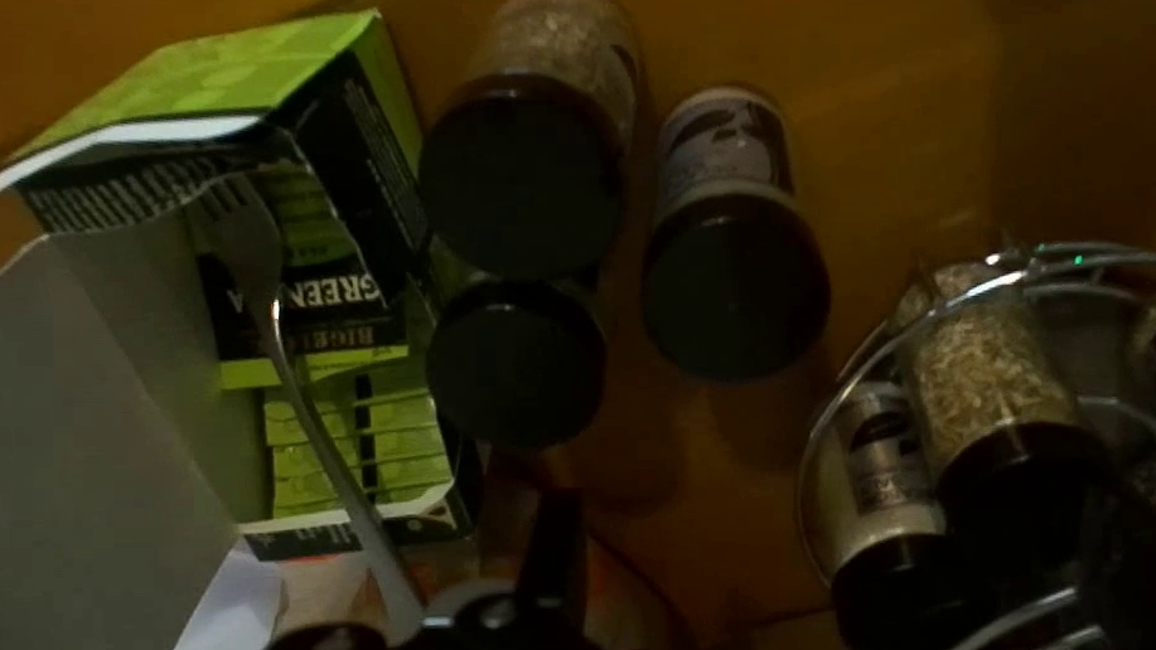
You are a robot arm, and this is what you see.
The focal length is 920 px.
- Before I pick it up, is the container at pixel [734, 279] wider than 5.7cm?
- No.
- which is deeper the container at pixel [734, 279] or the fork at pixel [235, 216]
- The fork.
